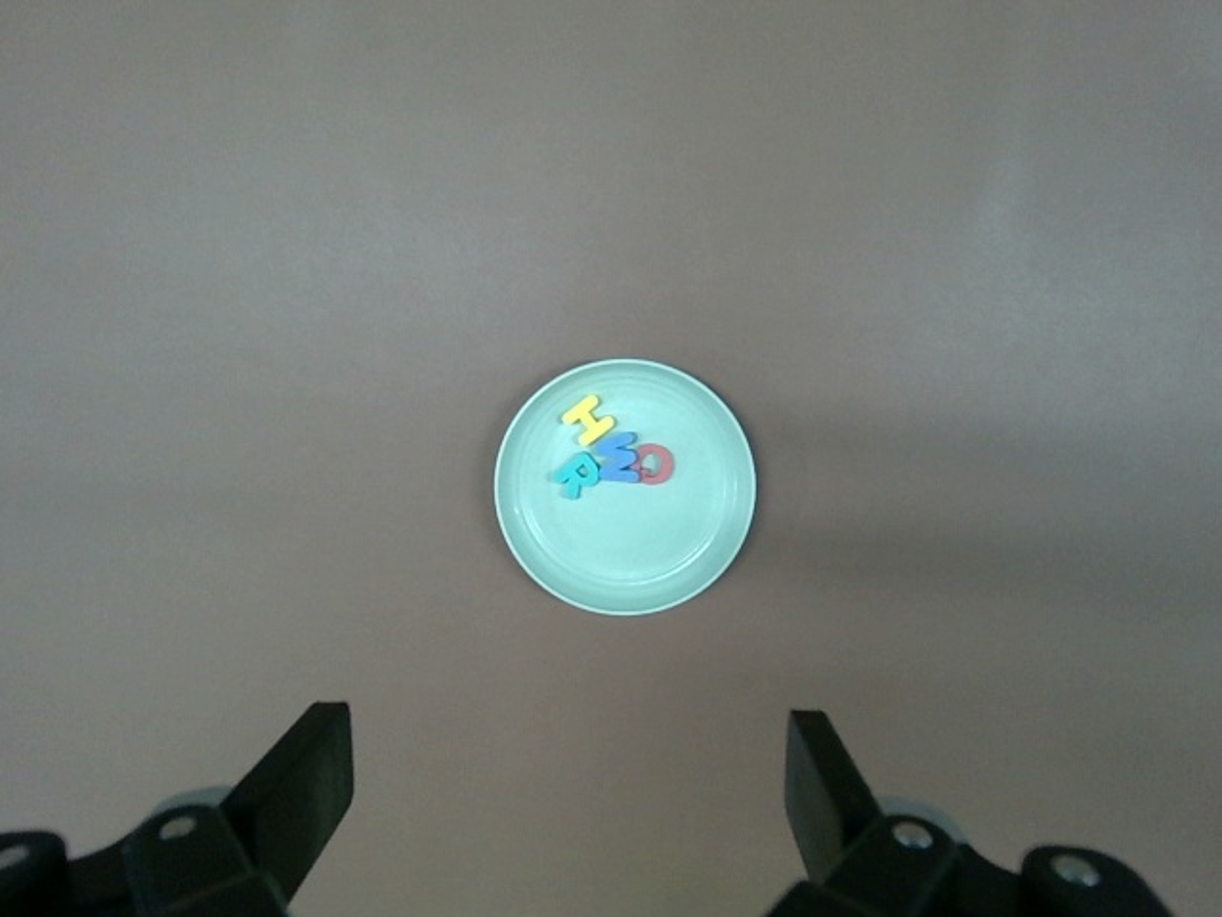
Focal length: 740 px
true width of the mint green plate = 20.0 cm
